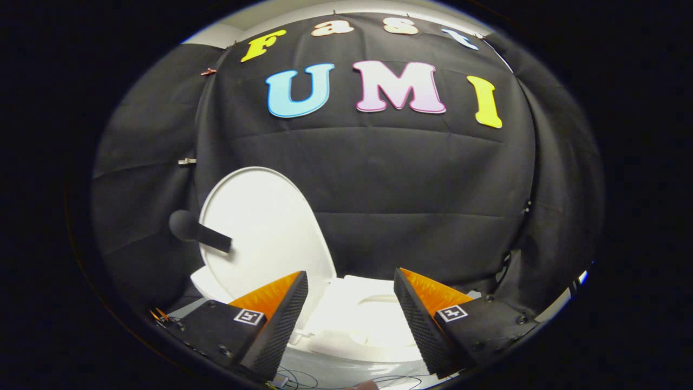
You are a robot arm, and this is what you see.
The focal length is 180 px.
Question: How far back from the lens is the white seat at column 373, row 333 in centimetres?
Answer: 31.5 centimetres, roughly.

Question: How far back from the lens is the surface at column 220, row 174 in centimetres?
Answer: 74.9 centimetres, roughly.

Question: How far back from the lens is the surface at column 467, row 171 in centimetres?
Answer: 62.7 centimetres, roughly.

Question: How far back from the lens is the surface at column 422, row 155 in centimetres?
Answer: 63.7 centimetres, roughly.

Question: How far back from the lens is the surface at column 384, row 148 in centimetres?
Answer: 64.8 centimetres, roughly.

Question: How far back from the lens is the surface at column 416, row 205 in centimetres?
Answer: 69.8 centimetres, roughly.

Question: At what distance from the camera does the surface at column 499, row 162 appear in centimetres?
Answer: That's 58.8 centimetres.

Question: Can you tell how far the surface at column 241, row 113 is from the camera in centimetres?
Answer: About 64.9 centimetres from the camera.

